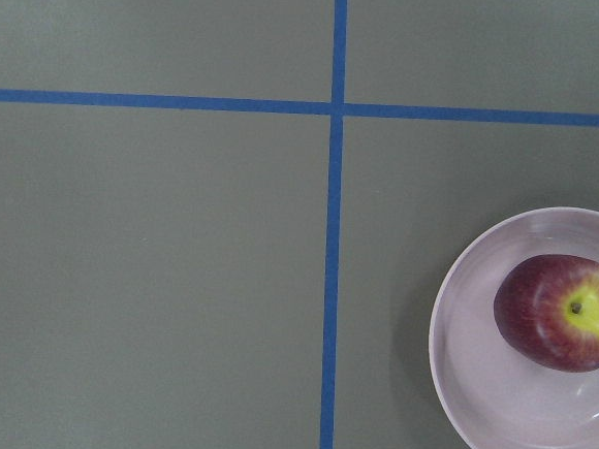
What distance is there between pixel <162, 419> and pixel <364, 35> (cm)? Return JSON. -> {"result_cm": 33.9}
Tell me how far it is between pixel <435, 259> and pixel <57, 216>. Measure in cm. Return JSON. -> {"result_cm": 29.7}
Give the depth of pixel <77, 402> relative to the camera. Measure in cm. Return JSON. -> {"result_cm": 36.3}
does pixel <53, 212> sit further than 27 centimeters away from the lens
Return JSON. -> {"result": true}
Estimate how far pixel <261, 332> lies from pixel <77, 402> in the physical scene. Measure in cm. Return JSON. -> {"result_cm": 15.0}
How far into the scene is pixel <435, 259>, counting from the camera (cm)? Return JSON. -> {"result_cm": 37.7}
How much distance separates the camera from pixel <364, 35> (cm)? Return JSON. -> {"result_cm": 38.5}
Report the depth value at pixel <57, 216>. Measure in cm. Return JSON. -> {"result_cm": 37.0}
